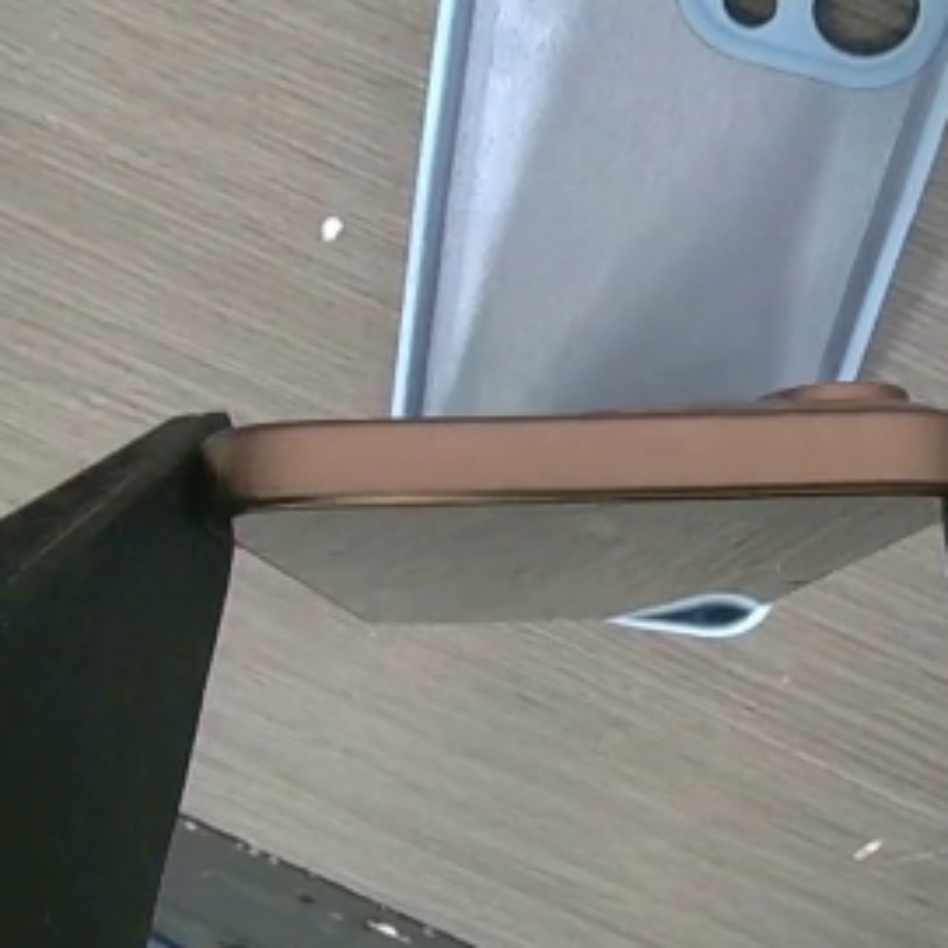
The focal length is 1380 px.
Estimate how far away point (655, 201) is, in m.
0.241
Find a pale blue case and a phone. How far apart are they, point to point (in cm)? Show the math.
Pale blue case: at (666, 190), depth ~ 24.0 cm
Phone: at (526, 515), depth ~ 13.3 cm
Offset across the image ~ 4.3 cm
Depth offset = 24.0 - 13.3 = 10.7 cm
Distance = sqrt(offset across the image**2 + depth offset**2) = sqrt(4.3**2 + 10.7**2) = 11.5 cm
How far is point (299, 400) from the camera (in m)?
0.281
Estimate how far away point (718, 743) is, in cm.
30.5
